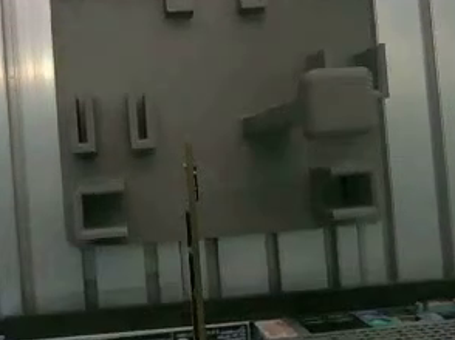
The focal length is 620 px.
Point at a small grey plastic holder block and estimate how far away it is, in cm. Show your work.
Position in the image: (218, 22)
Endpoints: (56, 79), (382, 58)
Apparent span = sqrt((382 - 56)^2 + (79 - 58)^2) = 327 px
True span ≈ 20.0 cm
Distance from the camera = focal length * true span / apparent span = 620 * 20.0 / 327 = 37.9 cm
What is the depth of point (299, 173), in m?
0.40
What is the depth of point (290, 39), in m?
0.40
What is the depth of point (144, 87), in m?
0.39
